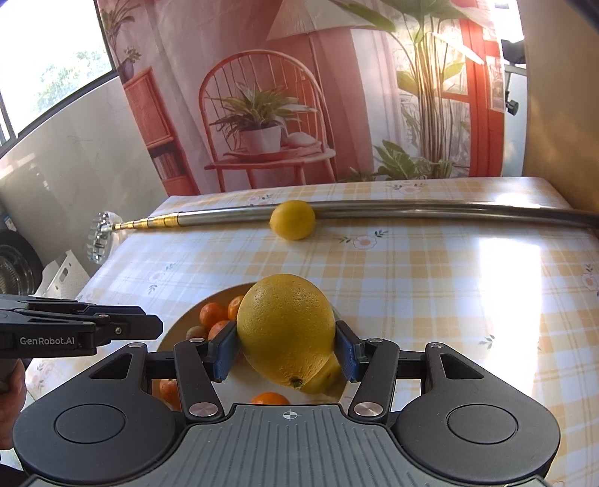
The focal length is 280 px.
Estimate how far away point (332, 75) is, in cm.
60.9
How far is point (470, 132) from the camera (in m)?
0.553
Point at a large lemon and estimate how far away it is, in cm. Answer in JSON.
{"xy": [285, 320], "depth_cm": 11.6}
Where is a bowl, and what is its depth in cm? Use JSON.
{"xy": [244, 383], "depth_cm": 24.5}
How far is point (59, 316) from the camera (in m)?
0.124
